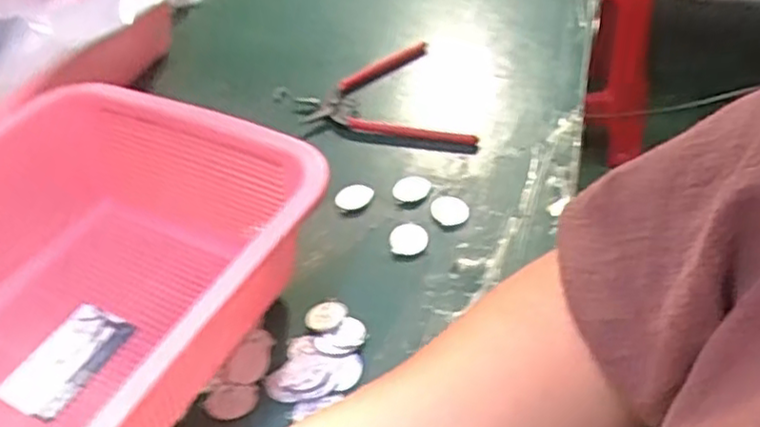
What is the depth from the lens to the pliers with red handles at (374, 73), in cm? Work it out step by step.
Edges: (304, 118), (479, 142)
Actual span across the line of sight ≈ 14.6 cm
Span in pixels = √((479 - 304)² + (142 - 118)²) = 177 px
Focal length ≈ 690 px
Distance = focal length × actual span / span in pixels = 690 × 14.6 / 177 = 56.9 cm
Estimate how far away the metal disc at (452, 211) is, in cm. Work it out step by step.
Edges: (430, 211), (469, 211)
Actual span across the line of sight ≈ 2.7 cm
Span in pixels = 469 - 430 = 39 px
Distance = focal length × actual span / span in pixels = 690 × 2.7 / 39 = 47.8 cm
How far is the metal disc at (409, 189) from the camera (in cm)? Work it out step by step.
Edges: (392, 188), (431, 188)
Actual span across the line of sight ≈ 2.7 cm
Span in pixels = 431 - 392 = 39 px
Distance = focal length × actual span / span in pixels = 690 × 2.7 / 39 = 47.8 cm
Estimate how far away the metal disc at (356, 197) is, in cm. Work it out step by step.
Edges: (334, 201), (374, 192)
Actual span across the line of sight ≈ 2.9 cm
Span in pixels = √((374 - 334)² + (201 - 192)²) = 41 px
Distance = focal length × actual span / span in pixels = 690 × 2.9 / 41 = 48.8 cm
